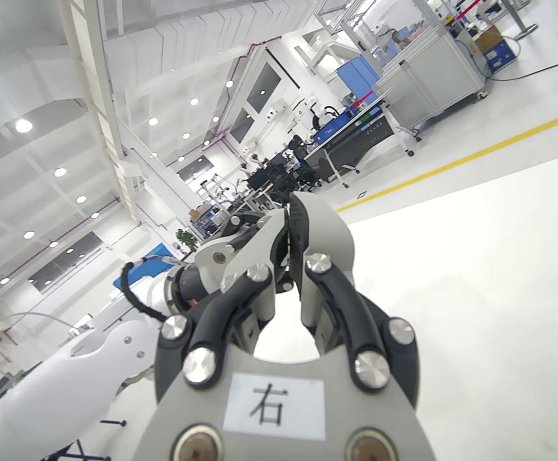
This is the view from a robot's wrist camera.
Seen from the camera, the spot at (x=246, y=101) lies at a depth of 655.4cm.
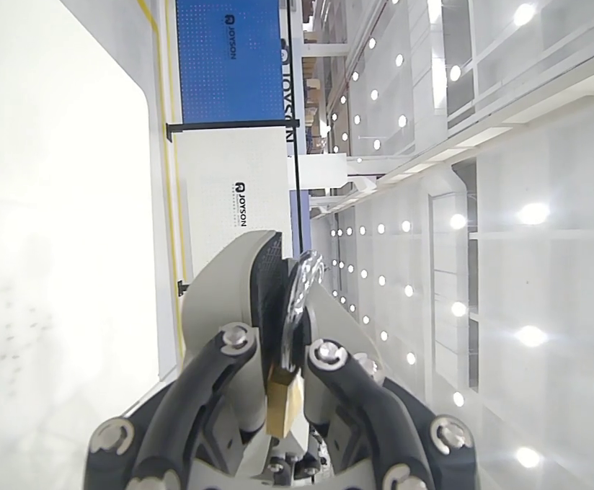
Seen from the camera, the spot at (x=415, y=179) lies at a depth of 852.1cm.
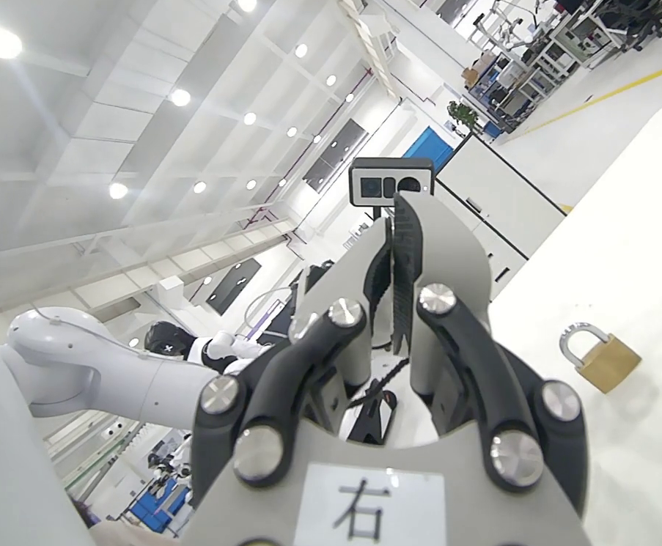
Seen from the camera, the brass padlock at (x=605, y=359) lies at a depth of 27.7cm.
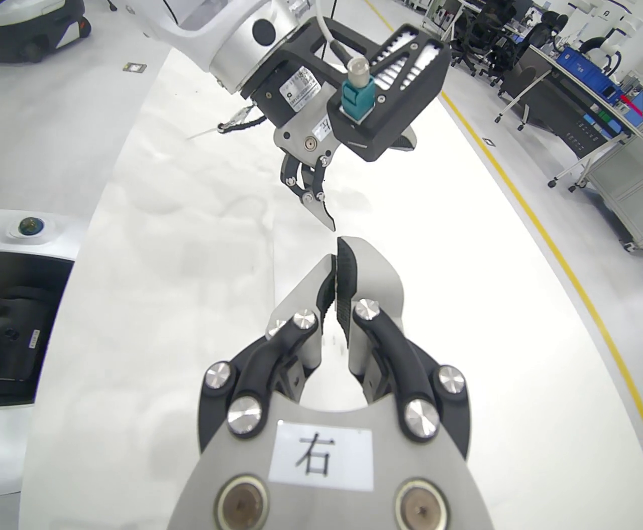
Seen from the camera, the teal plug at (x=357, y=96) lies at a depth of 12.7cm.
